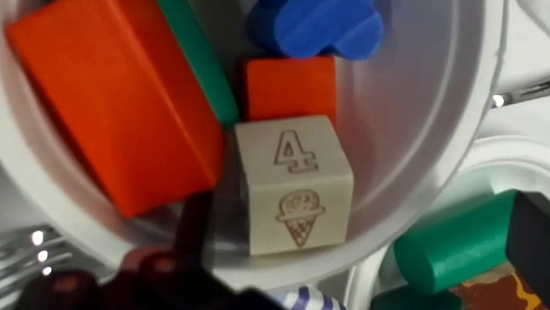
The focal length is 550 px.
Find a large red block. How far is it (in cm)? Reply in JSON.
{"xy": [120, 99], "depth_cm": 13.9}
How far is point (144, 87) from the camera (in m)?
0.14
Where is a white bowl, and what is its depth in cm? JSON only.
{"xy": [489, 25], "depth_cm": 17.3}
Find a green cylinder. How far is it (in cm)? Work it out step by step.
Location: (456, 241)
Opposite edges: (449, 208), (476, 276)
Span in pixels = √((476 − 449)² + (276 − 208)²) = 73 px
Physical span ≈ 3.1 cm
Distance from the camera = focal length × physical span / span in pixels = 550 × 3.1 / 73 = 23.4 cm
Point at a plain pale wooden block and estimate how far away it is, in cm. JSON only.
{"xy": [300, 189], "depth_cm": 15.2}
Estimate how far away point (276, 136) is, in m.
0.17
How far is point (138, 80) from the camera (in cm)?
13.7
